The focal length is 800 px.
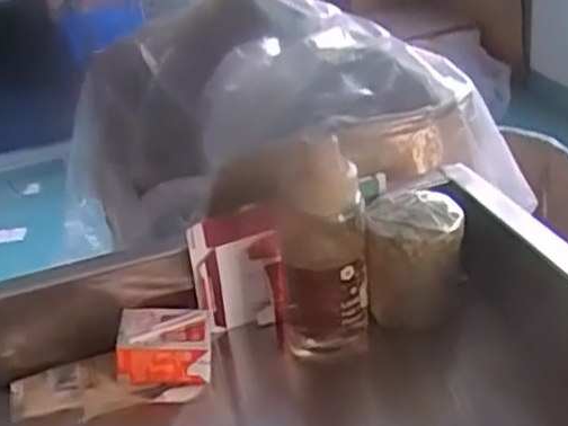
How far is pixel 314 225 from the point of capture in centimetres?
72.4

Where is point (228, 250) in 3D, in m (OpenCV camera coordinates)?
(-0.054, 0.037, 0.778)

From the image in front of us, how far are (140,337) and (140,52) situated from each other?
823 mm

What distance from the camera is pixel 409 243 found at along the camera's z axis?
73.6 centimetres

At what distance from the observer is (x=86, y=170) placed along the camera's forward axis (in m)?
1.420

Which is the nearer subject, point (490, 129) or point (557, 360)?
point (557, 360)

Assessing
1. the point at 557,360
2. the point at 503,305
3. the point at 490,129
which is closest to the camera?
the point at 557,360

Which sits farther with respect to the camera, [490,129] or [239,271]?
[490,129]

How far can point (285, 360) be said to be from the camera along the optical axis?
784mm

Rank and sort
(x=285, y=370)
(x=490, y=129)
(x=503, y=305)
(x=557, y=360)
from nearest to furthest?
(x=557, y=360) < (x=503, y=305) < (x=285, y=370) < (x=490, y=129)

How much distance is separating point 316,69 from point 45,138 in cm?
191.9

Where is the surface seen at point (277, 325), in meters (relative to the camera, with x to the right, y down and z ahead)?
(-0.006, 0.117, 0.833)

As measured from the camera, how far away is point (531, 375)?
0.661 metres

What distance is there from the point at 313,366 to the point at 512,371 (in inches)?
7.48

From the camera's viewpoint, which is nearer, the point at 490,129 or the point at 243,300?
the point at 243,300

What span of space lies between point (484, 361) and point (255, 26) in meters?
0.891

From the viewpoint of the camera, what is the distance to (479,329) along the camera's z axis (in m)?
0.723

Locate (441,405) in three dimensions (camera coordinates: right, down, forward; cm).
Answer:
(14.1, 17.2, 71.3)

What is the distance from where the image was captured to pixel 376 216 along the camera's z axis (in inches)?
30.48

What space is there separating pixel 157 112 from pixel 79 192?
12.26 inches

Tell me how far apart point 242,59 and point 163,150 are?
24.3cm

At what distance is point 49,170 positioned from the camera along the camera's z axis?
275.5 centimetres

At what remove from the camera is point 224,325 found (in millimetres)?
829
